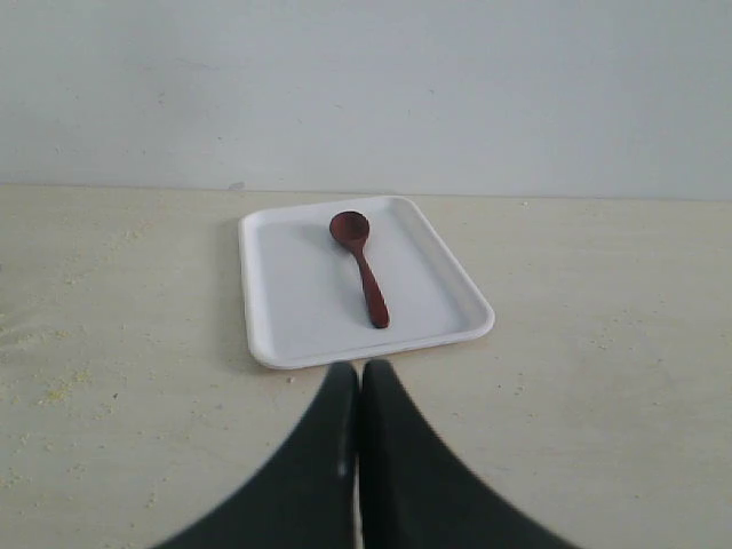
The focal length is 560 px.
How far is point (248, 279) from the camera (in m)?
0.508
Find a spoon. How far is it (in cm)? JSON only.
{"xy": [349, 225], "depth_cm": 57.8}
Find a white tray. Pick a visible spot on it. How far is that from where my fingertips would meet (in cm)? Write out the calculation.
Where the fingertips would meet: at (361, 399), depth ≈ 12.0 cm
White tray: at (303, 296), depth ≈ 49.6 cm
Ahead = object depth - fingertip depth = 49.6 - 12.0 = 37.6 cm
Right of the fingertips ≈ -5.3 cm
Down from the fingertips ≈ 1.0 cm
Total distance = √(ahead² + right² + down²) = √(37.6² + (-5.3)² + 1.0²) = 38.0 cm
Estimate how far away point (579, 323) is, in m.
0.461
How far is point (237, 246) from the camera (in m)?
0.578
